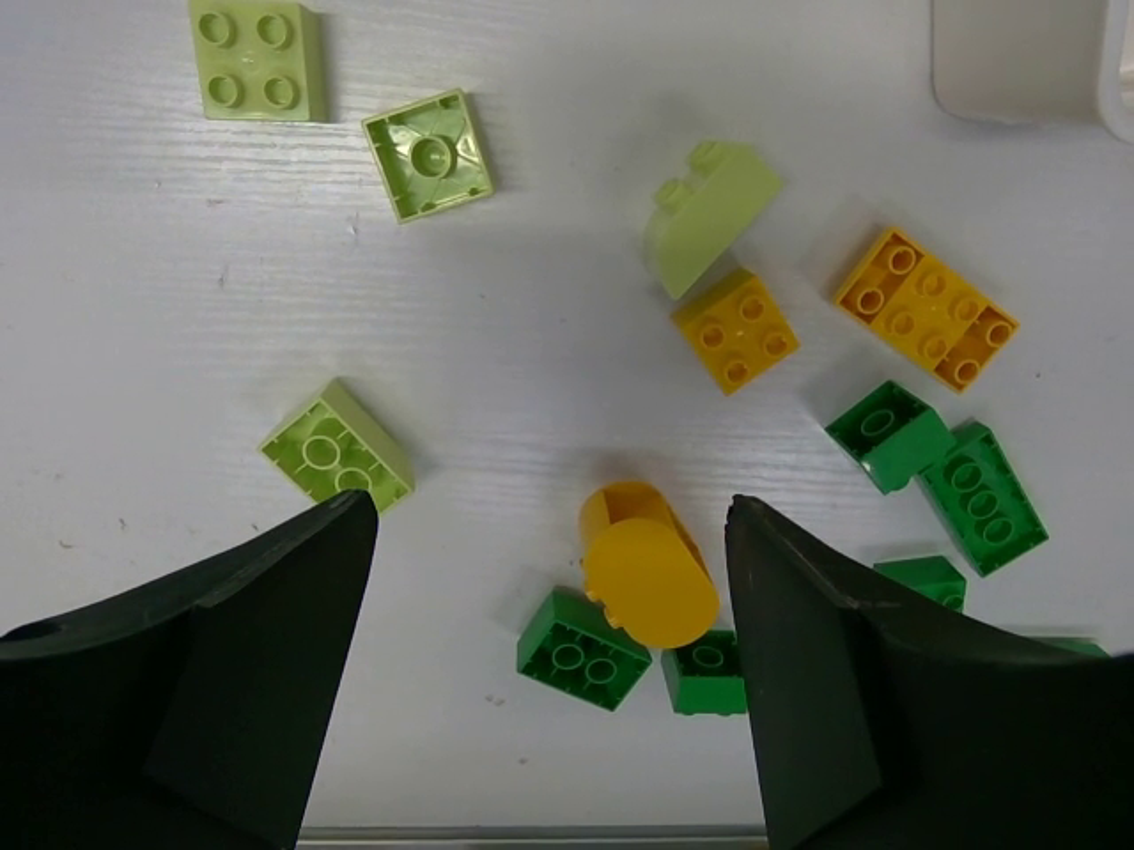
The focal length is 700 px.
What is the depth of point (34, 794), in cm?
6.3
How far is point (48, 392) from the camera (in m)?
0.253
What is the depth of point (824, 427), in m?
0.276
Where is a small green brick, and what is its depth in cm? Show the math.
Position in the image: (892, 432)
Edges: (862, 400), (924, 469)
Span in pixels = sqrt((924 - 862)^2 + (469 - 400)^2) = 93 px
Physical span ≈ 3.5 cm
Distance from the camera = focal length * physical span / span in pixels = 700 * 3.5 / 93 = 26.3 cm
